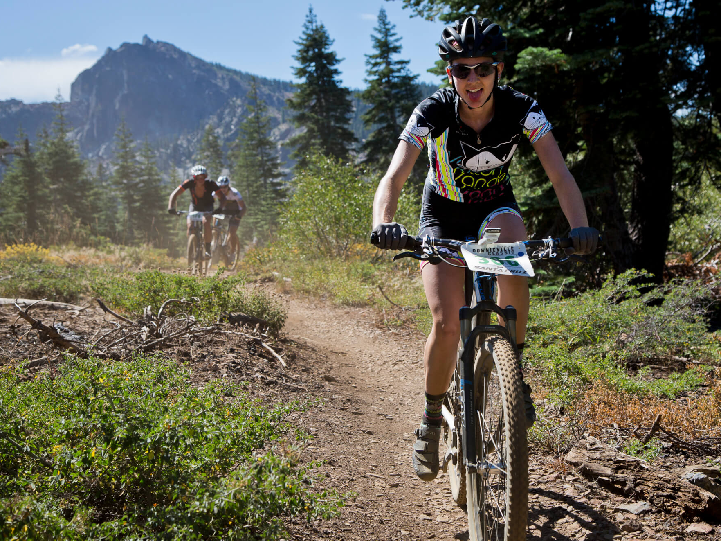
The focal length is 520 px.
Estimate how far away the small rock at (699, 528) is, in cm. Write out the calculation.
Edges: (685, 528), (713, 530)
Actual size ≈ 14.6 cm
Size in pixels = √((713 - 685)² + (530 - 528)²) = 28 px
Distance from the camera = focal length × actual size / size in pixels = 520 × 14.6 / 28 = 271.1 cm
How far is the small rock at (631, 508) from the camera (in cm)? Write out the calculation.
Edges: (615, 509), (650, 504)
Actual size ≈ 19.4 cm
Size in pixels = √((650 - 615)² + (509 - 504)²) = 35 px
Distance from the camera = focal length × actual size / size in pixels = 520 × 19.4 / 35 = 288.2 cm
